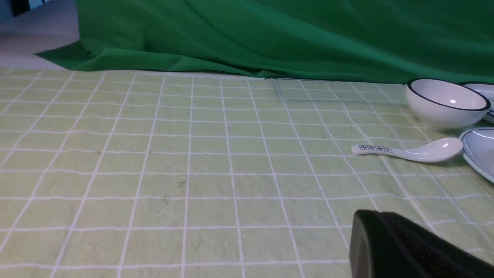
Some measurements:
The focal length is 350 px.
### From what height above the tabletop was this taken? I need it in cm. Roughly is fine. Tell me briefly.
The lens's height over the tabletop is 23 centimetres.

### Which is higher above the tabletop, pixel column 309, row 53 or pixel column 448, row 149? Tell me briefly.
Of pixel column 309, row 53 and pixel column 448, row 149, pixel column 309, row 53 is higher.

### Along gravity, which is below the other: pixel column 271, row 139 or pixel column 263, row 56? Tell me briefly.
The one that's lower is pixel column 271, row 139.

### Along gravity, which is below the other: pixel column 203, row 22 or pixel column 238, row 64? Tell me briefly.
Of pixel column 203, row 22 and pixel column 238, row 64, pixel column 238, row 64 is lower.

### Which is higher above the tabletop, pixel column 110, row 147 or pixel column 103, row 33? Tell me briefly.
The one that's higher is pixel column 103, row 33.

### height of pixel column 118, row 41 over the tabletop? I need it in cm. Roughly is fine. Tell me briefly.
Pixel column 118, row 41 is 4 centimetres above the tabletop.

